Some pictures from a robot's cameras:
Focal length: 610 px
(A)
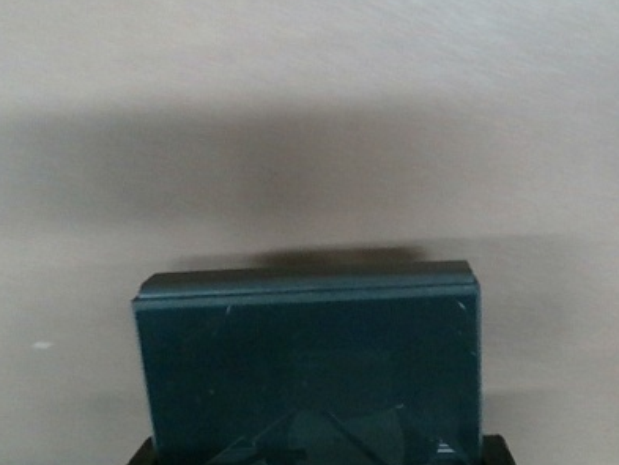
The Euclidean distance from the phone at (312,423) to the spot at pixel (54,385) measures 8.3 centimeters.
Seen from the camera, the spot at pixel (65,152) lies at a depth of 15.9 centimeters.
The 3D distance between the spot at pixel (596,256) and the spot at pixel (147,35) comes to 12.6 centimeters.
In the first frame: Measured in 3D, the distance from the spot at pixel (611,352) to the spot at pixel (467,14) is 9.8 centimeters.
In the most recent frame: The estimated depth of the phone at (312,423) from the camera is 13.6 centimeters.
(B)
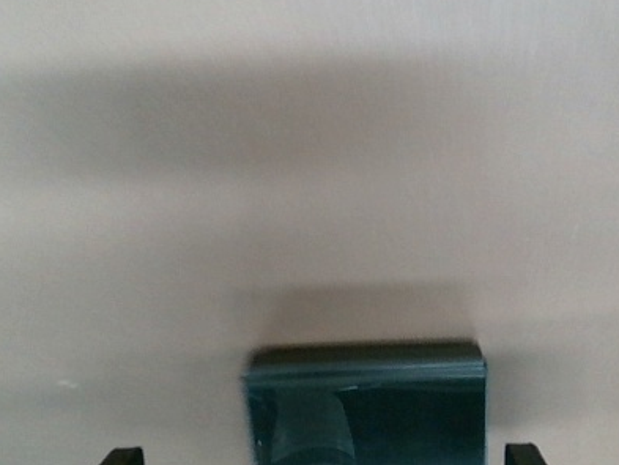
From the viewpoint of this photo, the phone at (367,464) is 18.7 centimeters away.
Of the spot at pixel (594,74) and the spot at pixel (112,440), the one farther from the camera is the spot at pixel (112,440).
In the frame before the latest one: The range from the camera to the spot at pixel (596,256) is 15.4 centimeters.
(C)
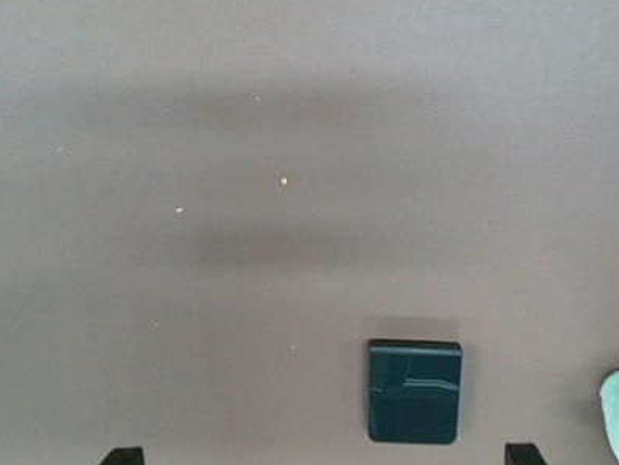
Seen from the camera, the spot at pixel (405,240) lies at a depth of 45.0 centimeters.
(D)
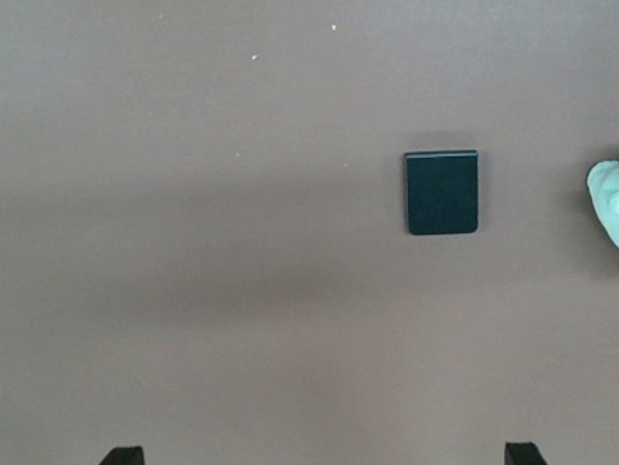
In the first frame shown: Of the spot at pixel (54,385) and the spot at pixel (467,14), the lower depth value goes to the spot at pixel (467,14).
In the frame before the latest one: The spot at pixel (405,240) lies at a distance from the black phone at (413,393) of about 12.1 centimeters.
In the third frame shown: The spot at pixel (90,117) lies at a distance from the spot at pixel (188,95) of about 7.5 centimeters.
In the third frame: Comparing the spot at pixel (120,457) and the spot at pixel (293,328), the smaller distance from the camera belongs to the spot at pixel (120,457).
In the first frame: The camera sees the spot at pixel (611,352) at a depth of 16.1 centimeters.
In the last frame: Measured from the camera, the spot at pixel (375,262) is 64.3 centimeters away.
